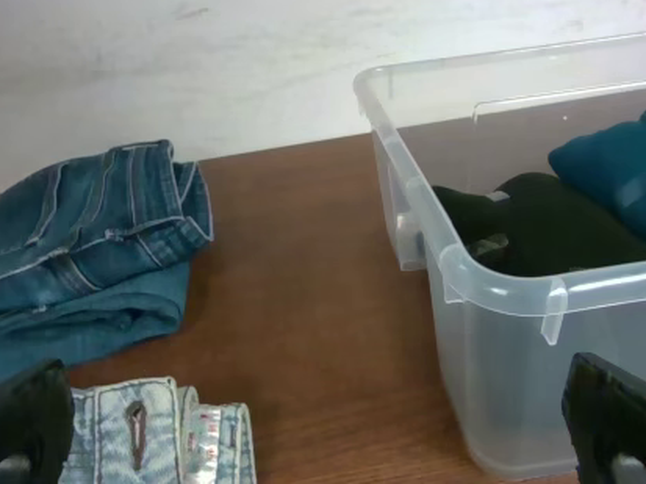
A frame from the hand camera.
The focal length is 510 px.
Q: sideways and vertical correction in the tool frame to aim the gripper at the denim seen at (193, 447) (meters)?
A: left 0.064 m, down 0.151 m
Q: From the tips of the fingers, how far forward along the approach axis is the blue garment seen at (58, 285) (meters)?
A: about 0.217 m
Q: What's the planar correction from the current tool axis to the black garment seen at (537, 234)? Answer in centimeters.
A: right 13.6 cm, down 8.6 cm
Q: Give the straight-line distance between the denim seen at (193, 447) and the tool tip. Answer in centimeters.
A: about 19.4 cm
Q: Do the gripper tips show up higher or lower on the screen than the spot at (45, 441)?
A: higher
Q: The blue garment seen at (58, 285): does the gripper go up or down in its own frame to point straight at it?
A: down
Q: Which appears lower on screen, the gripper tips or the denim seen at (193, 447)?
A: the denim seen at (193, 447)
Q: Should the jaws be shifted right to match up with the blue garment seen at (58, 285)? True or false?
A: false
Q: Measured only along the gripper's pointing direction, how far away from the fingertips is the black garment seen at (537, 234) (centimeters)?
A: about 20.8 cm
